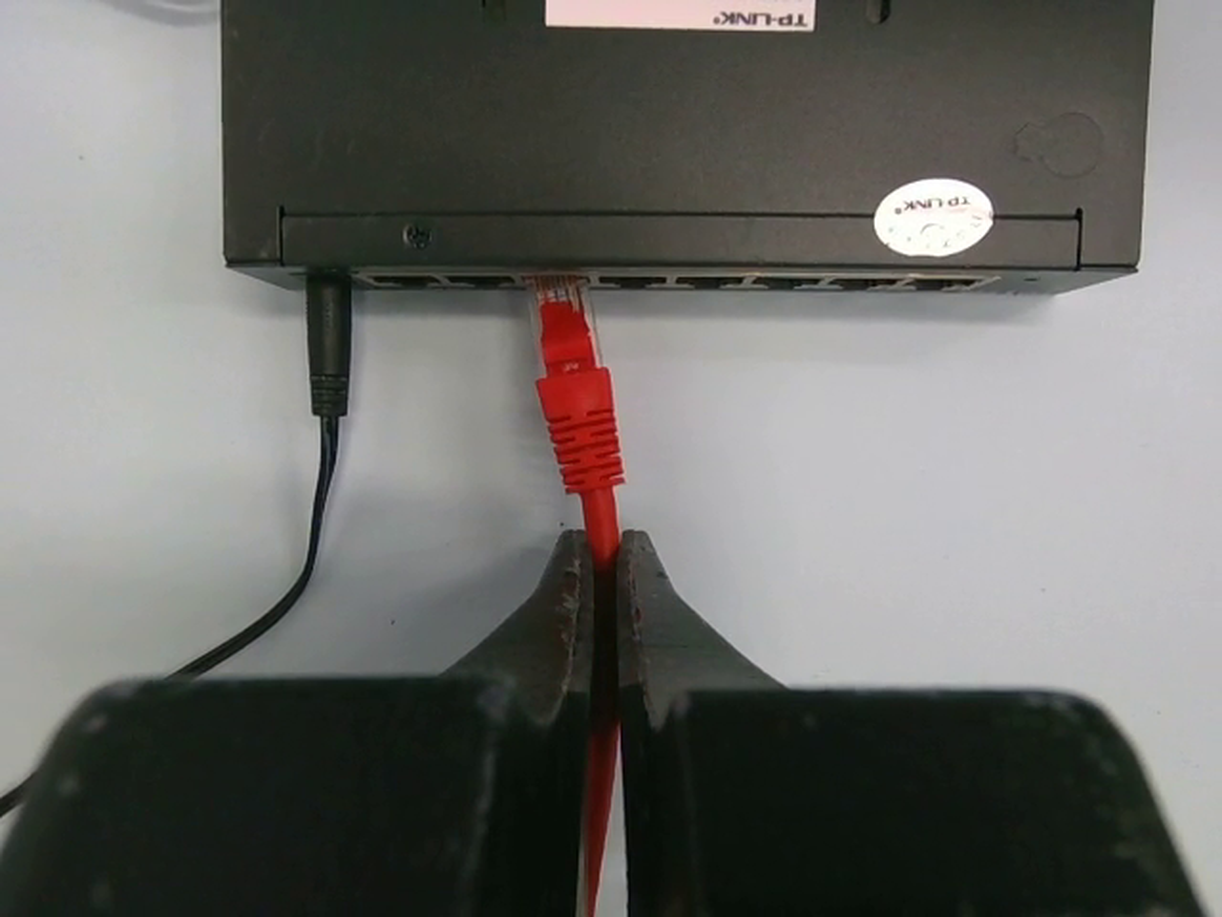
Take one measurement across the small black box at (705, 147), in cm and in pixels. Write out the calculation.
True size ≈ 15.5 cm
Edges: (224, 147), (1144, 147)
Apparent size = 1144 - 224 = 920 px
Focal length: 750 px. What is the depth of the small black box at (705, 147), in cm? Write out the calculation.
Distance = focal length × true size / apparent size = 750 × 15.5 / 920 = 12.6 cm
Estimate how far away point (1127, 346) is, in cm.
14.9
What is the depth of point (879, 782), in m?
0.032
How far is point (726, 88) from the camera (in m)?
0.125
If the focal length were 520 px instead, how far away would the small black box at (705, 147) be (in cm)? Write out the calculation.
Distance = focal length × true size / apparent size = 520 × 15.5 / 920 = 8.8 cm
